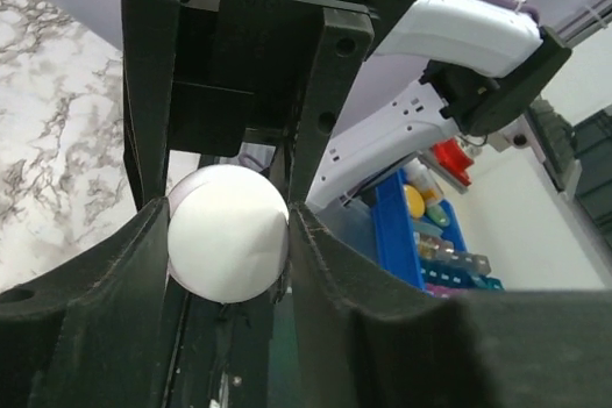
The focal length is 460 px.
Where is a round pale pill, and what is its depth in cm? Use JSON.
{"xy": [228, 215], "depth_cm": 14.5}
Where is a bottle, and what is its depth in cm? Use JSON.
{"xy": [420, 177], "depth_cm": 98.6}
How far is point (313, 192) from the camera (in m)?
0.533
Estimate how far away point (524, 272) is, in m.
2.076
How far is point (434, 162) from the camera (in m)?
1.377
